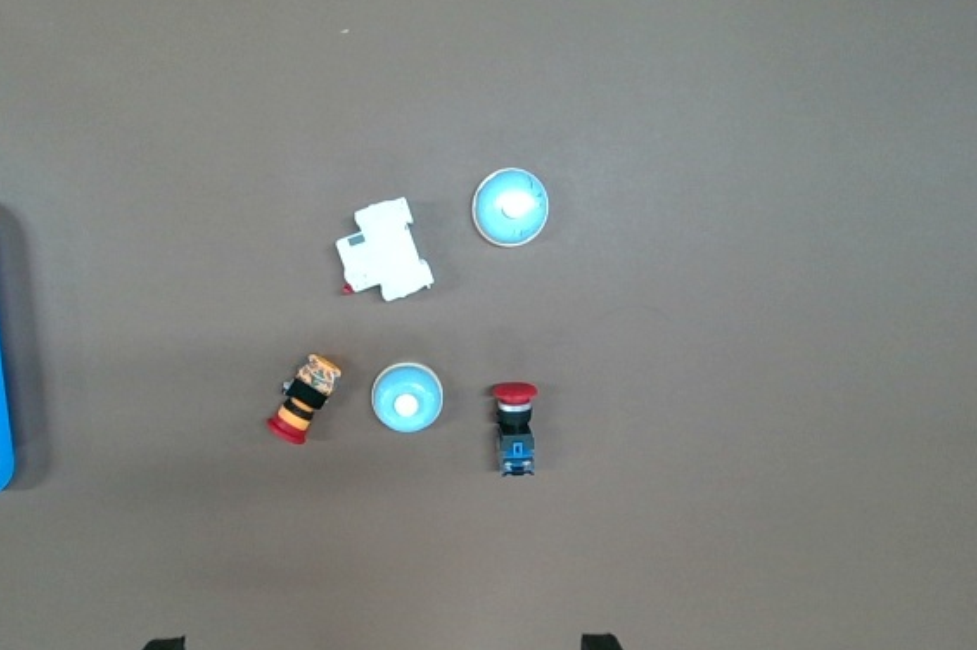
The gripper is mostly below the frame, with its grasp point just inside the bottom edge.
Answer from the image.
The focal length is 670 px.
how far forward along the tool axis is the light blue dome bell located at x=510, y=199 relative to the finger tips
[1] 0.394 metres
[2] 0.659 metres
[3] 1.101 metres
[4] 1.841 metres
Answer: 1
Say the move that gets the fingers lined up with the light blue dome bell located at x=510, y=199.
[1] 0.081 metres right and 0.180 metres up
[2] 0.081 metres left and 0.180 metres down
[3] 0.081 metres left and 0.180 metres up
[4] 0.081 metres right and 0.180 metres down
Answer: 1
